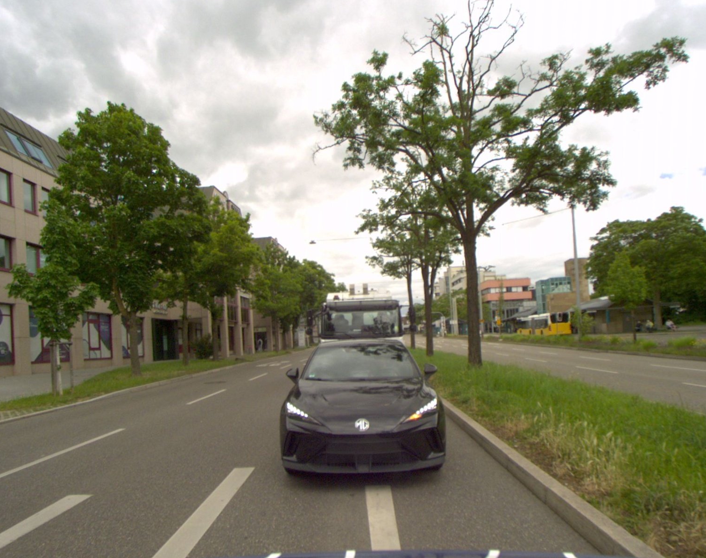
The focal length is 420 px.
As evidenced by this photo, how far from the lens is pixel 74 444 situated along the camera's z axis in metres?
7.00

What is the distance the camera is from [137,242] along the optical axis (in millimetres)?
18022

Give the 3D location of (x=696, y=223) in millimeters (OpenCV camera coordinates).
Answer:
(32415, -4943, 41406)

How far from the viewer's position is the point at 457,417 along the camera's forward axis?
288 inches

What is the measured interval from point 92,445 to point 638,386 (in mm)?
12958

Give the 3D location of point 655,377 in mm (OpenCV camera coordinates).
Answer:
(9721, 3180, 13397)

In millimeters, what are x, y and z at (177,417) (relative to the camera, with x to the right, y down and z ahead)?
(-4018, 3163, 9344)

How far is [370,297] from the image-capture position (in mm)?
13632

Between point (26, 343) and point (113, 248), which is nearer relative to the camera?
point (113, 248)

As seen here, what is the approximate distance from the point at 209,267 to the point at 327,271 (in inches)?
2011

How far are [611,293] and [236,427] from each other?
25.5 meters

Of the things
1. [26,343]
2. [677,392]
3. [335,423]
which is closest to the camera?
[335,423]

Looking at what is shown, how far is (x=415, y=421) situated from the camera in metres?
4.06

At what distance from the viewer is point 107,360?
27379 mm

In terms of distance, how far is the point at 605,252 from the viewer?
154 ft

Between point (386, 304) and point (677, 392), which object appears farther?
point (386, 304)

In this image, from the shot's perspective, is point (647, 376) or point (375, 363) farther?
point (647, 376)

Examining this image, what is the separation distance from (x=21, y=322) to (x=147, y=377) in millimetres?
8685

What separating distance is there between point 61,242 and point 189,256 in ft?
22.6

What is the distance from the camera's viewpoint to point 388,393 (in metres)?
4.95

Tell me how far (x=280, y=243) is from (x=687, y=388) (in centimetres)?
5538

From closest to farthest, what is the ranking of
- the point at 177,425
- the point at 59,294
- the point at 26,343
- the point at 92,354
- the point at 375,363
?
the point at 375,363
the point at 177,425
the point at 59,294
the point at 26,343
the point at 92,354

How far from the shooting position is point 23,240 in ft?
71.8
